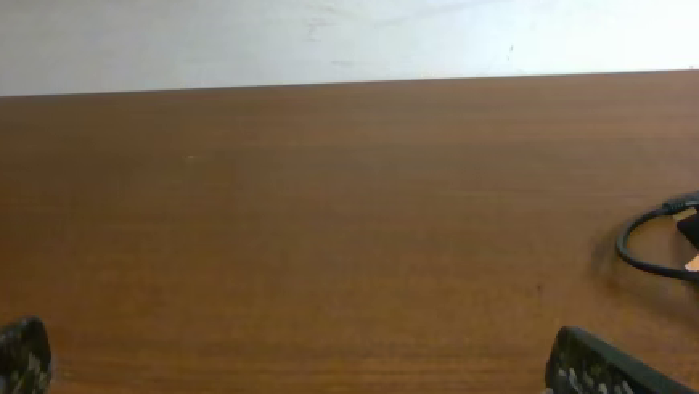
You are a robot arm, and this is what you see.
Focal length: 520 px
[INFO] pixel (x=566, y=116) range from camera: 21 in
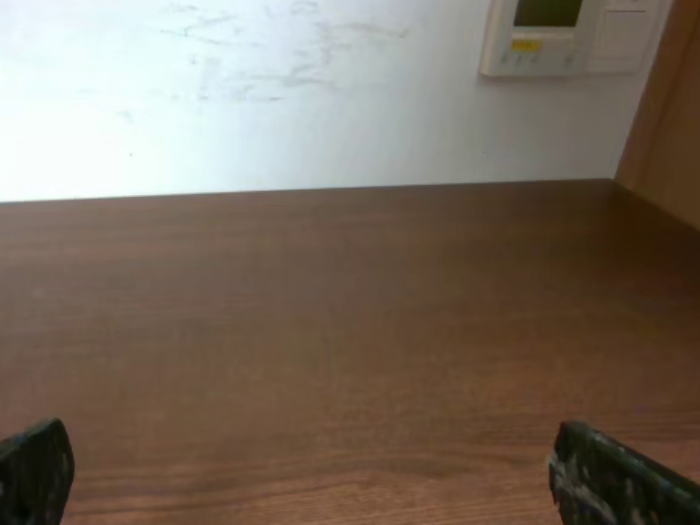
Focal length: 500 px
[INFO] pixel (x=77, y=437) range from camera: 11 in
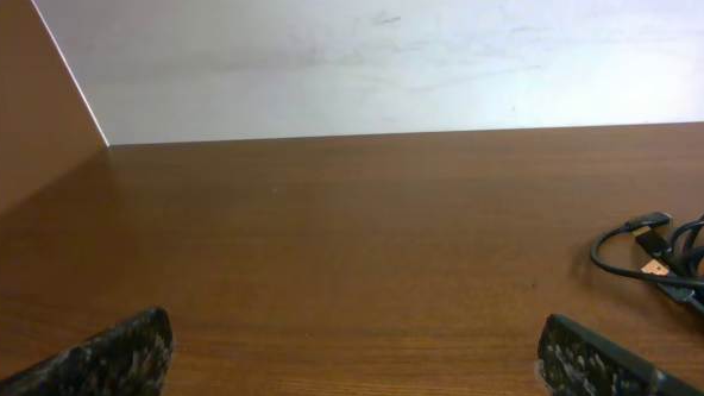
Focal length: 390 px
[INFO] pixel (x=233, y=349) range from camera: 12 in
